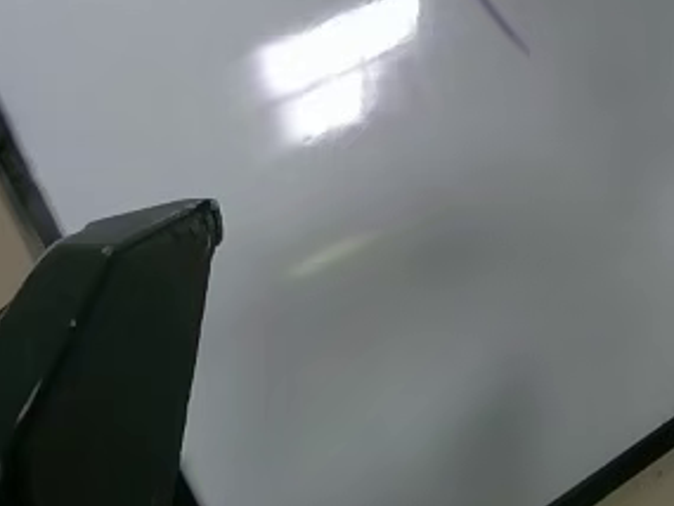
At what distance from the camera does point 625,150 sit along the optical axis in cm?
17.2

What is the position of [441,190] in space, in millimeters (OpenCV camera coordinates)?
(19, -11, 164)

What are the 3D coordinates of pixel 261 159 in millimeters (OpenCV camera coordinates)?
(-12, -16, 159)

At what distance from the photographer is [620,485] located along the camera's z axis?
169mm

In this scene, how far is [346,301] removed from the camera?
16.0 centimetres

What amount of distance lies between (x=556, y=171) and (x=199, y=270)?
0.086 m

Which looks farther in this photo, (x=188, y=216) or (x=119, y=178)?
(x=119, y=178)

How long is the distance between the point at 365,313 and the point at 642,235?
55 mm

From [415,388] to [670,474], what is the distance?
52 mm

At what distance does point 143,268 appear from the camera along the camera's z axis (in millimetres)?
85

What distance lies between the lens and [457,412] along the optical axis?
163 mm

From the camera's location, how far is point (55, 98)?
15.3 centimetres

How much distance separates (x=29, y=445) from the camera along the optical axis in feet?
0.215

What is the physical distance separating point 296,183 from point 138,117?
0.028 meters

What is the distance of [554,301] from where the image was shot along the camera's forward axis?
167 mm

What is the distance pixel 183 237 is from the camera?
98mm

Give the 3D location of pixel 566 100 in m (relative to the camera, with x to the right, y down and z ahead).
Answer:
(0.043, -0.028, 0.170)

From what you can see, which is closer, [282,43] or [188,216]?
[188,216]

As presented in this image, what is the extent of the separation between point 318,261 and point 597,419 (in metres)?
0.058

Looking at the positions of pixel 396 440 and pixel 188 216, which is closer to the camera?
pixel 188 216

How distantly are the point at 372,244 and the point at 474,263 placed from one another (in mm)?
19
